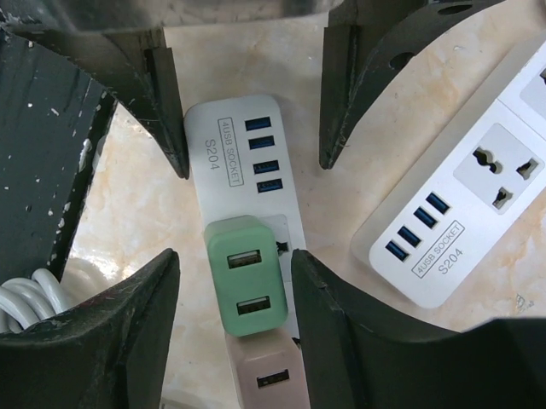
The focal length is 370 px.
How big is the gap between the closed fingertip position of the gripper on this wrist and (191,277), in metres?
0.072

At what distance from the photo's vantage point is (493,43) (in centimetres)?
22.7

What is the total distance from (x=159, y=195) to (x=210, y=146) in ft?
0.163

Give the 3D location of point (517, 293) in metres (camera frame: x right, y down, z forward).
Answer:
(0.148, 0.054, 0.232)

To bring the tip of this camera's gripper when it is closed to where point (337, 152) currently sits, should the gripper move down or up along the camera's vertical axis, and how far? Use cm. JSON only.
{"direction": "up", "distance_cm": 4.6}

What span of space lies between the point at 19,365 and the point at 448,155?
19.2 cm

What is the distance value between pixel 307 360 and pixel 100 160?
0.157m

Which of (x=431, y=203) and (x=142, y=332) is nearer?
(x=142, y=332)

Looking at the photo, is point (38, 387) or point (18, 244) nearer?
point (38, 387)

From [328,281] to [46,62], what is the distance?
0.194 metres

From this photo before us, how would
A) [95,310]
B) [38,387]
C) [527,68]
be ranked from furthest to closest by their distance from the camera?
[527,68] → [95,310] → [38,387]

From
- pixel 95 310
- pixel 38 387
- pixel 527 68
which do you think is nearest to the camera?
pixel 38 387

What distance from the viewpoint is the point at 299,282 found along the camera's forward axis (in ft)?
0.418

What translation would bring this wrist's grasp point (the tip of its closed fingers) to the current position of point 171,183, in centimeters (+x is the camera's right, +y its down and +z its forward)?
(-4.3, -3.3, 5.8)

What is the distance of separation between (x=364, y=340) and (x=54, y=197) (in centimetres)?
19.2

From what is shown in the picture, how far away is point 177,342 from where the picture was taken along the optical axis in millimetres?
208

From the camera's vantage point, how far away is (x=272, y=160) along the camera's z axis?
18.3cm

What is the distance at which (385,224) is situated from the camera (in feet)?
0.634

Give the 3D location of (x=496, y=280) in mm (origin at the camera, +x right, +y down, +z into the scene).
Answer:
(134, 46, 230)

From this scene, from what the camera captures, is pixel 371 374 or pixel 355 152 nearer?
pixel 371 374

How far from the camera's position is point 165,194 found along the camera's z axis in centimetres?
20.6

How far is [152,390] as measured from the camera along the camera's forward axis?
4.06 inches

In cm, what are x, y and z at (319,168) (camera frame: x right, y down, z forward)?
(2.6, -2.1, 21.6)

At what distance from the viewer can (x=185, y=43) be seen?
0.206m

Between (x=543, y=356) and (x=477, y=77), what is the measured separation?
0.764 feet

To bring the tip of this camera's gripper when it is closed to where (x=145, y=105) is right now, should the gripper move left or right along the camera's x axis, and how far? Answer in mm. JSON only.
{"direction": "left", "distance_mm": 33}

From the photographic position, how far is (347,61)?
0.140m
